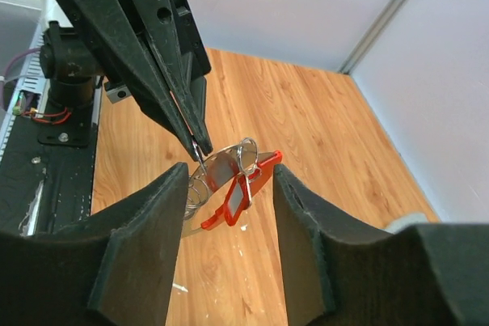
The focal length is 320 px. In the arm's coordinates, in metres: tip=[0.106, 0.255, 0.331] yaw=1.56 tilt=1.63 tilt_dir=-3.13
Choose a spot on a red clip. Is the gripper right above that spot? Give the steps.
Red clip: pixel (238, 201)
Where the gripper would land: (131, 324)
Error right in the picture ≈ 0.020 m
Error up in the picture ≈ 0.011 m
Picture right, in the arm's axes = (cos(yaw), sin(yaw)) = (cos(1.56), sin(1.56)) = (0.011, 1.000)
Picture up, in the arm's axes = (-sin(yaw), cos(yaw)) = (-1.000, 0.011)
Move = error right × picture right + error up × picture up = 0.020 × (0.011, 1.000) + 0.011 × (-1.000, 0.011) = (-0.011, 0.020) m
Target = tip + move = (0.106, 0.255) + (-0.011, 0.020) = (0.095, 0.275) m
Length of the move = √((-0.011)² + 0.020²) = 0.023 m
Lined up (within 0.02 m)? 0.023 ≥ 0.02, so no
